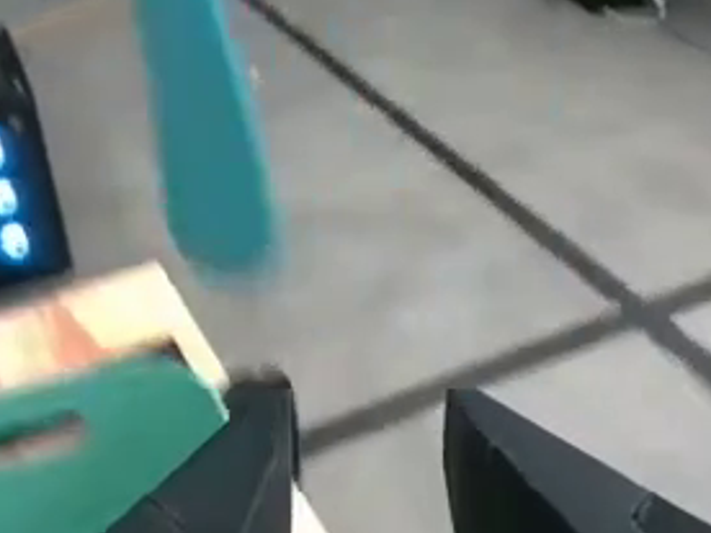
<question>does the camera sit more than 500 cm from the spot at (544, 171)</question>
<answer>no</answer>
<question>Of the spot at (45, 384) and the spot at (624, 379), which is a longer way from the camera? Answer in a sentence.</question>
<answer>Comparing the spot at (45, 384) with the spot at (624, 379), the object at greater depth is the spot at (624, 379).</answer>
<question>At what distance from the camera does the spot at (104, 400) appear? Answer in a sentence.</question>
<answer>The z-distance from the camera to the spot at (104, 400) is 40 cm.</answer>
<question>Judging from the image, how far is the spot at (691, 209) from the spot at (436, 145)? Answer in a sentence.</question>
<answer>Taking depth into account, the spot at (691, 209) and the spot at (436, 145) are 75 cm apart.</answer>
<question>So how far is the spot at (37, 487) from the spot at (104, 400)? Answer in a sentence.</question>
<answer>The spot at (37, 487) and the spot at (104, 400) sit about 6 cm from each other.</answer>
